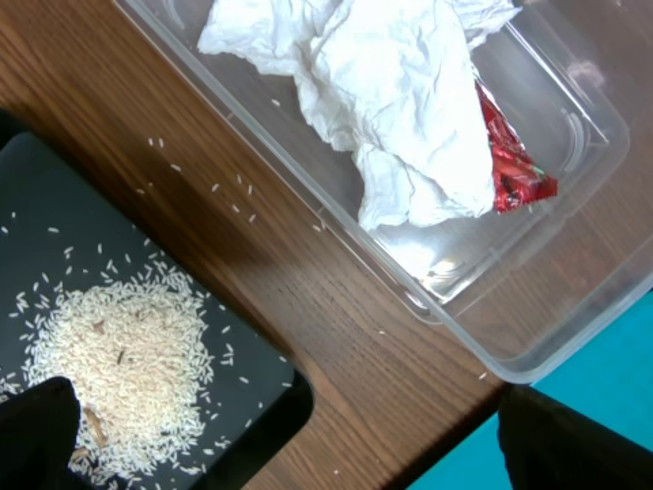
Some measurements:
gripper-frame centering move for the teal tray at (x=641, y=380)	right 26.1cm, down 16.0cm
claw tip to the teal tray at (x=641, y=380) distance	35.4cm
